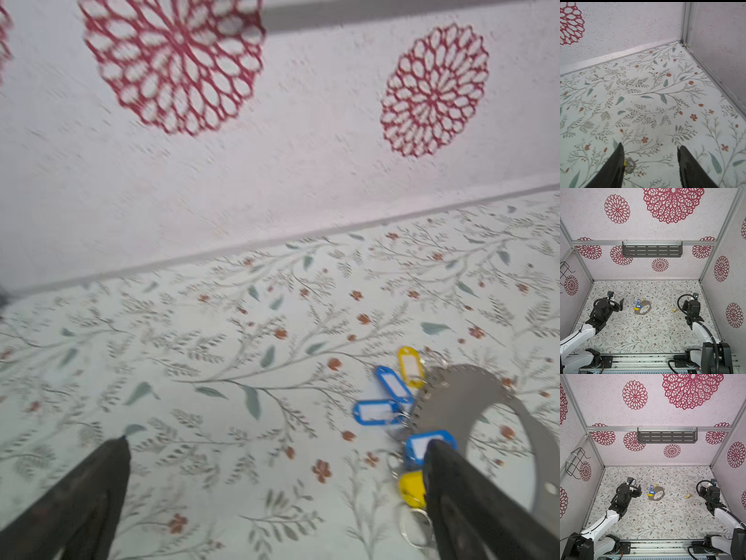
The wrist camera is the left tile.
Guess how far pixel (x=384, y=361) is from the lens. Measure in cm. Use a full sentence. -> Pixel (x=384, y=361) has a depth from the camera of 35.7 centimeters.
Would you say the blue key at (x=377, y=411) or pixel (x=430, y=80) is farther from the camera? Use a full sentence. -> Given the blue key at (x=377, y=411) and pixel (x=430, y=80), the farther one from the lens is pixel (x=430, y=80).
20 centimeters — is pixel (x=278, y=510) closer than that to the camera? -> no
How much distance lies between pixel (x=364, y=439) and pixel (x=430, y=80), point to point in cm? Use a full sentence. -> The real-world distance between pixel (x=364, y=439) and pixel (x=430, y=80) is approximately 47.0 centimeters.
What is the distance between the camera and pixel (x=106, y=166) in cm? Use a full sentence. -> From the lens, pixel (x=106, y=166) is about 43.5 centimeters away.
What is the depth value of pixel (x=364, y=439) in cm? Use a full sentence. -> Seen from the camera, pixel (x=364, y=439) lies at a depth of 30.0 centimeters.
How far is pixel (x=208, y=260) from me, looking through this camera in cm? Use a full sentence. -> Along the camera's viewing axis, pixel (x=208, y=260) is 50.7 centimeters out.
